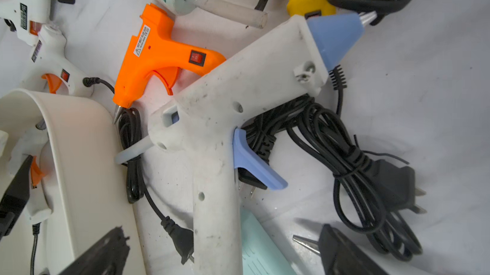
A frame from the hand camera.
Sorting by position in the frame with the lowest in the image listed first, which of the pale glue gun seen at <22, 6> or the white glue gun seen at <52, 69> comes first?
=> the white glue gun
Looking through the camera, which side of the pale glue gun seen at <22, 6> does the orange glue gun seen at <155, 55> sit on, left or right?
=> right
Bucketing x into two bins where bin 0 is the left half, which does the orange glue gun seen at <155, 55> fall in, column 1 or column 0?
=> column 0
